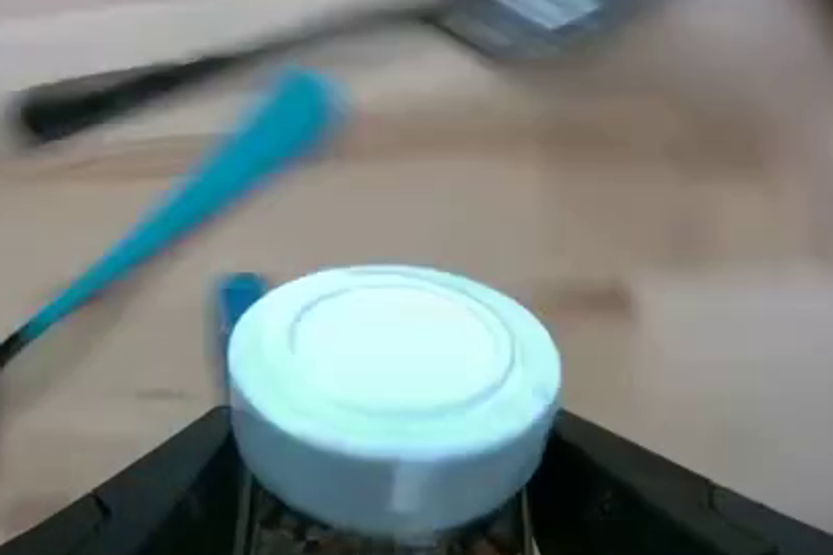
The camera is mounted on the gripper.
the white lid at <396, 370> measured width: 4.2 centimeters
true distance the teal handle at <285, 126> to the white lid at <396, 370>: 11.7 centimeters
closest between the teal handle at <285, 126> and the white lid at <396, 370>: the white lid
